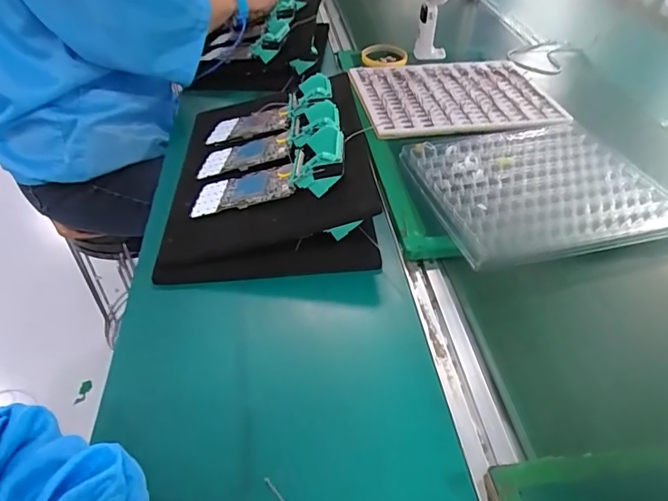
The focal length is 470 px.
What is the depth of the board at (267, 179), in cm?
54.5
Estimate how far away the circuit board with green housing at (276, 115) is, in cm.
66.3
